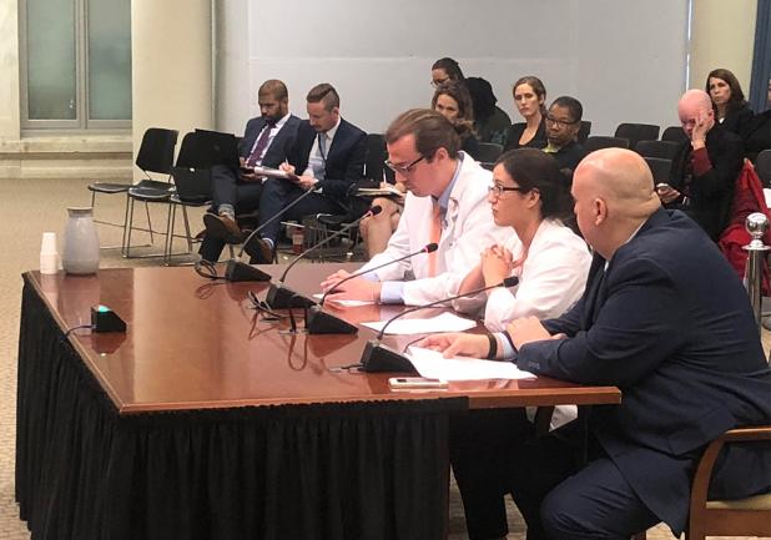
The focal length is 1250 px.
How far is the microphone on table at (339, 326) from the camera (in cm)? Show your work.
Endpoints: (305, 328), (436, 244)
Actual size ~ 40.1 cm
Apparent size = sqrt((436 - 305)**2 + (328 - 244)**2) = 156 px
Distance from the camera = focal length * actual size / apparent size = 1250 * 40.1 / 156 = 321.3 cm
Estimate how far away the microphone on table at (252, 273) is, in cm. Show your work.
Endpoints: (222, 277), (314, 187)
Actual size ~ 41.7 cm
Apparent size = sqrt((314 - 222)**2 + (277 - 187)**2) = 129 px
Distance from the camera = focal length * actual size / apparent size = 1250 * 41.7 / 129 = 404.1 cm
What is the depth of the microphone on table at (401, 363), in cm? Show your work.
Endpoints: (358, 368), (517, 277)
Actual size ~ 40.5 cm
Apparent size = sqrt((517 - 358)**2 + (368 - 277)**2) = 183 px
Distance from the camera = focal length * actual size / apparent size = 1250 * 40.5 / 183 = 276.6 cm
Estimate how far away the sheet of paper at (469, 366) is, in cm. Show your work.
Endpoints: (404, 355), (535, 377)
Actual size ~ 30.0 cm
Apparent size = sqrt((535 - 404)**2 + (377 - 355)**2) = 133 px
Distance from the camera = focal length * actual size / apparent size = 1250 * 30.0 / 133 = 282.0 cm
